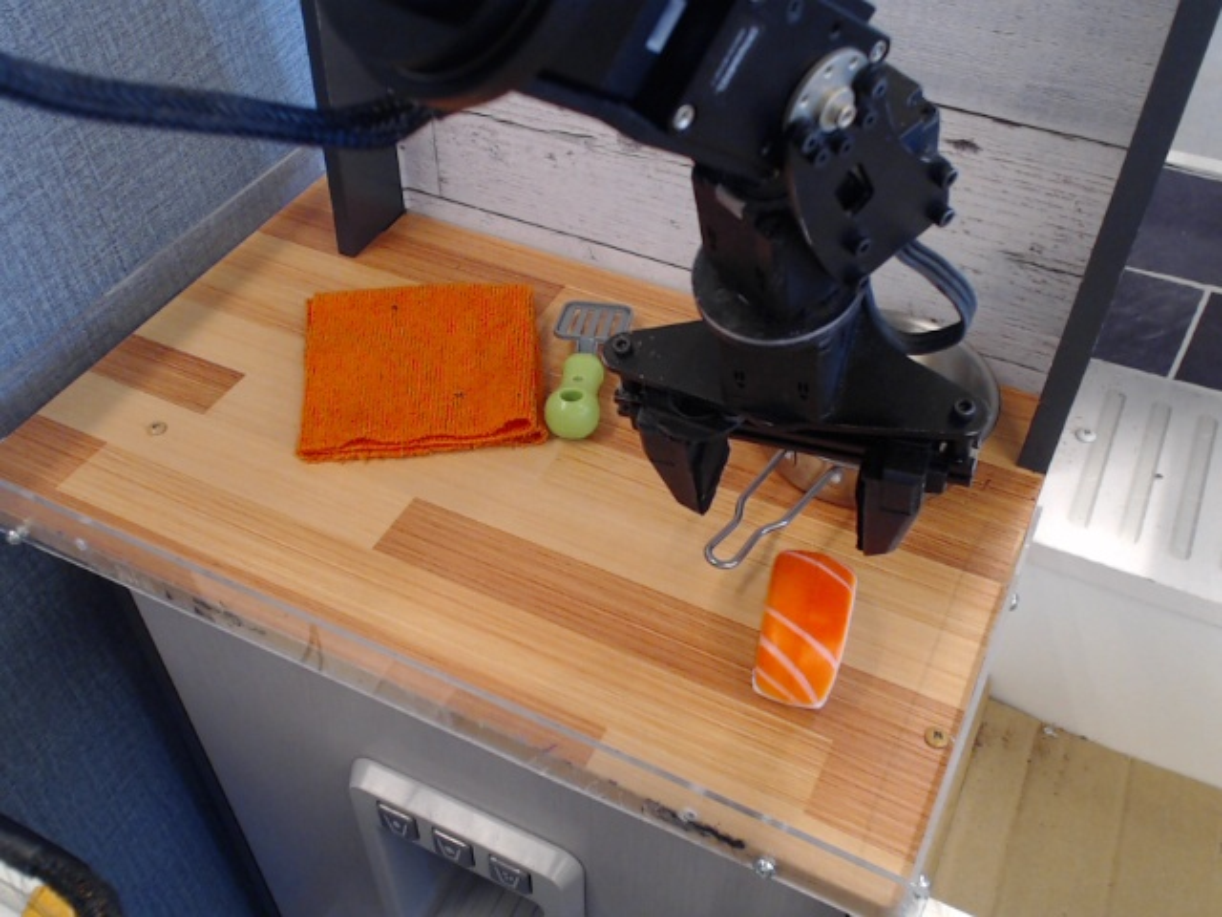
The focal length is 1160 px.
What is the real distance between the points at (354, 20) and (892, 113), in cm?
10.4
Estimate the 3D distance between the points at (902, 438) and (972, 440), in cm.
2.0
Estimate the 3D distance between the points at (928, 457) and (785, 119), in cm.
12.7
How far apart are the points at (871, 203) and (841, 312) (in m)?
0.03
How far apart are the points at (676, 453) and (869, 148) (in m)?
0.13
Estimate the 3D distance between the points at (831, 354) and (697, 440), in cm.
6.1
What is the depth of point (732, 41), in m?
0.18
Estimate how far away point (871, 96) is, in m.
0.21
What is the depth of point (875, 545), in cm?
33.8
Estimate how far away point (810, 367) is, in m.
0.28
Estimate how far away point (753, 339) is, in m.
0.26
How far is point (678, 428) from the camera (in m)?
0.32
